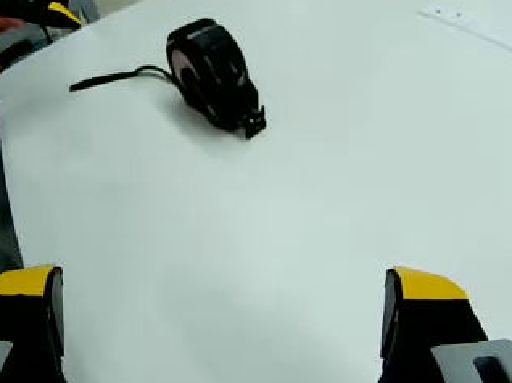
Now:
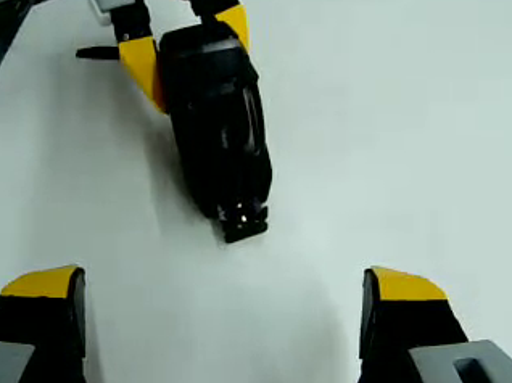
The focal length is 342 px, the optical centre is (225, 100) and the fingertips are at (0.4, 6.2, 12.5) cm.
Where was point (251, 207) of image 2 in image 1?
[253, 113]
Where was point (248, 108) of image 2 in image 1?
[238, 50]
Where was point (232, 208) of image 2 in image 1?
[243, 118]
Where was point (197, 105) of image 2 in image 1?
[212, 59]
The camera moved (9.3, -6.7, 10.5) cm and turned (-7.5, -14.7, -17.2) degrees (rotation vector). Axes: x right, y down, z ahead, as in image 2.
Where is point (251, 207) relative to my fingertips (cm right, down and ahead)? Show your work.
In image 1: (253, 113)
Lens distortion: small
Without the rotation = (253, 113) rotated by (7.5, 14.7, 17.2) degrees = (346, 90)
Parallax in y = 90 − 207 = -117 px
Pixels from centre = 90 − 100 = -10 px
Depth = (focal length × move down − pixels from centre × move ahead) / parallax = (342 × (-6.7) − (-10) × 10.5) / (-117) = (-2291.4 − (-105)) / (-117) = -2186.4 / (-117) = 18.7 cm
Right of the camera ≈ 1.5 cm
Down from the camera ≈ 6.0 cm
From the fingertips = (right, down, depth) − fingertips = (1.5, 6.0, 18.7) − (0.4, 6.2, 12.5) = (1.1, -0.2, 6.2) cm
Is that point where the fingertips would close? no
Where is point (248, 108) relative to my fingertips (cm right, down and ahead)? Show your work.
In image 1: (238, 50)
Lens distortion: small
Without the rotation = (238, 50) rotated by (7.5, 14.7, 17.2) degrees = (352, 20)
Parallax in x = 352 − 248 = 104 px
Pixels from centre = 352 − 225 = 127 px
Depth = (focal length × move right − pixels from centre × move ahead) / parallax = (342 × 9.3 − 127 × 10.5) / 104 = (3180.6 − 1333.5) / 104 = 1847.1 / 104 = 17.8 cm
Right of the camera = (x − centre x) × depth / focal length = (248 − 225) × 17.8 / 342 = 1.2 cm
Down from the camera = (y − centre y) × depth / focal length = (108 − 100) × 17.8 / 342 = 0.4 cm
From the fingertips = (right, down, depth) − fingertips = (1.2, 0.4, 17.8) − (0.4, 6.2, 12.5) = (0.8, -5.8, 5.3) cm
Is that point where the fingertips would close? no
